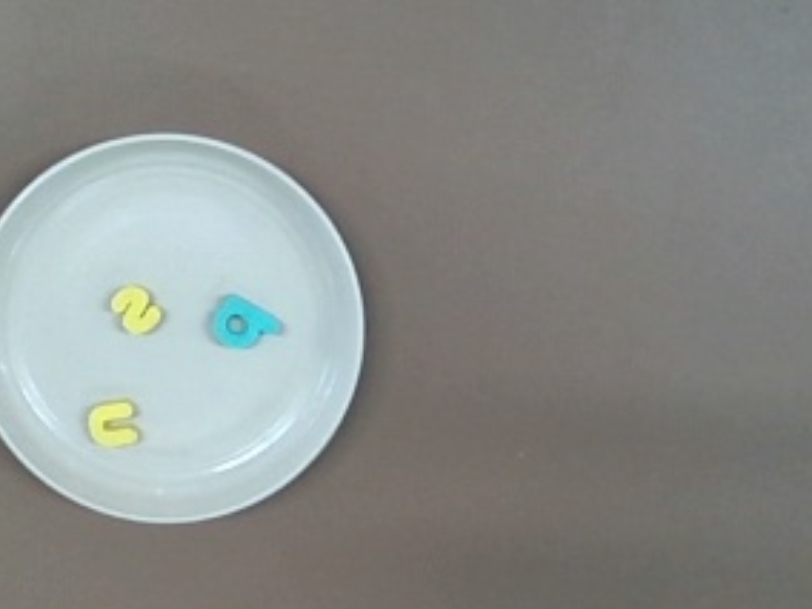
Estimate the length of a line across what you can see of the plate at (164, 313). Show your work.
True span ≈ 19.9 cm
Opposite edges: (165, 135), (165, 521)
Apparent span = 521 - 135 = 386 px
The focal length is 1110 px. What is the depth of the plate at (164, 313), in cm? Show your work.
Distance = focal length · true span / apparent span = 1110 · 19.9 / 386 = 57.2 cm
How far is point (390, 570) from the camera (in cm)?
61.6
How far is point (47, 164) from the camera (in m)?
0.558
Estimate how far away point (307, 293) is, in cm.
56.5
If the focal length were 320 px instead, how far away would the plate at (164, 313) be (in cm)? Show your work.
Distance = focal length · true span / apparent span = 320 · 19.9 / 386 = 16.5 cm
